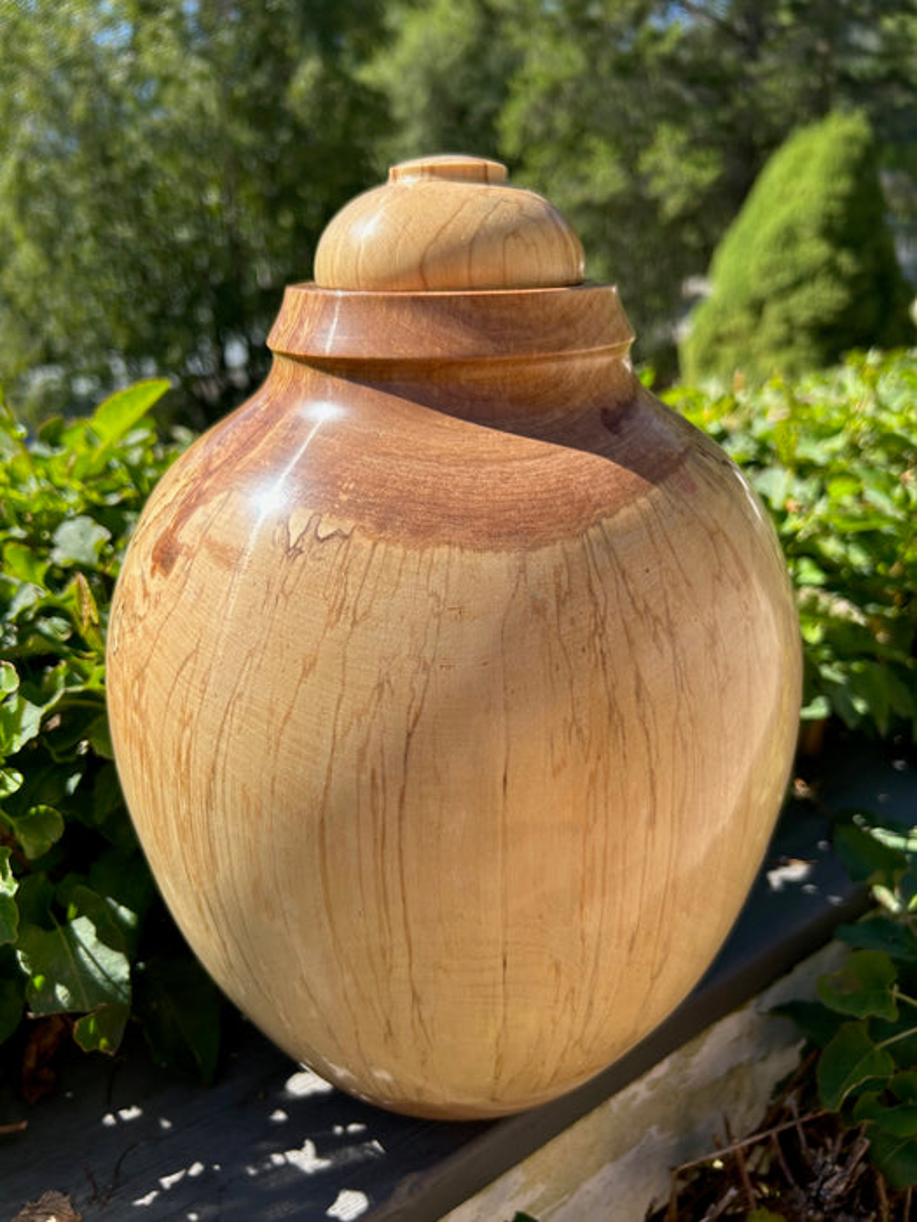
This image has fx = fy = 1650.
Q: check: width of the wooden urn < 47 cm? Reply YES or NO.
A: YES
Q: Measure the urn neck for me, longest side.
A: 10.5 cm
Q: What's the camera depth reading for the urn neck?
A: 47.3 cm
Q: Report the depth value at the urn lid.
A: 47.6 cm
